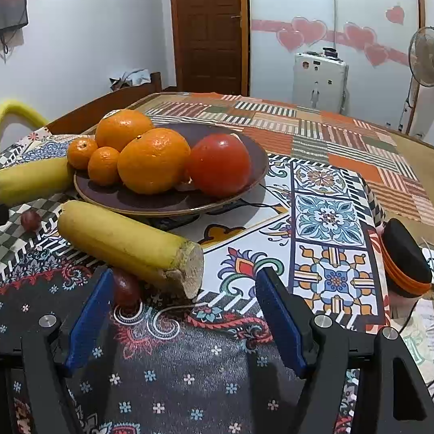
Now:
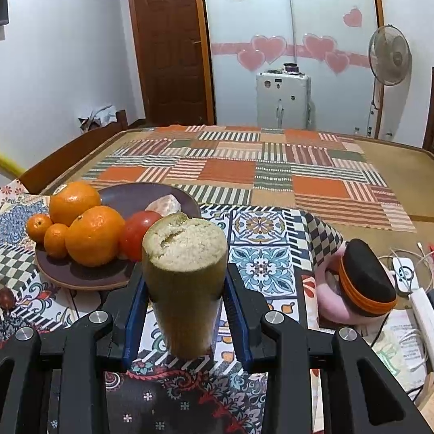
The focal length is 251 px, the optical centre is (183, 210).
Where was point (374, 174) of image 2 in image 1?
[405, 167]
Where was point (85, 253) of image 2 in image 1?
[145, 175]
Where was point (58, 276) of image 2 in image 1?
[104, 202]
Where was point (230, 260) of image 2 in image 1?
[297, 206]
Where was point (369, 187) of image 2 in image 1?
[401, 178]
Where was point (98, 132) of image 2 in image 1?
[130, 91]
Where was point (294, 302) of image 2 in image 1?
[365, 253]
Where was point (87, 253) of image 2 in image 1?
[148, 175]
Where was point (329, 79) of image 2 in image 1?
[367, 70]
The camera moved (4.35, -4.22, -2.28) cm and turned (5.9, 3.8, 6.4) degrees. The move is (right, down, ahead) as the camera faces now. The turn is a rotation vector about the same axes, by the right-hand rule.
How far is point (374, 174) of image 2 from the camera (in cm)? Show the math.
In image 1: (405, 167)
Lens distortion: too large to triangulate
Depth by eye ≈ 72.2 cm
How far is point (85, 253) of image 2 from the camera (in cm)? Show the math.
In image 1: (145, 175)
Lens distortion: too large to triangulate
Depth by eye ≈ 21.2 cm
